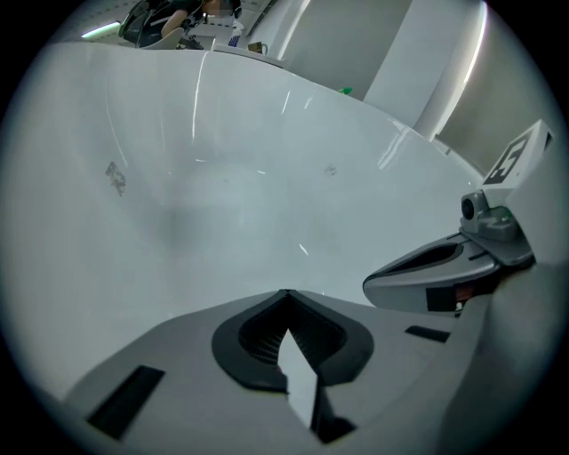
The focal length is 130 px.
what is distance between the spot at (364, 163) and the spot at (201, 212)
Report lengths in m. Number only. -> 0.48
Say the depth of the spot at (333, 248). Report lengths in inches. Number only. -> 14
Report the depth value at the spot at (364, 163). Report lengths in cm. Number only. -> 29
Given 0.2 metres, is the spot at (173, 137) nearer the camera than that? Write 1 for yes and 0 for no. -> 0
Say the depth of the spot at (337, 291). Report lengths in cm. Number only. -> 33
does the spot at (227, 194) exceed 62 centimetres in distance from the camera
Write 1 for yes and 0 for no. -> 0
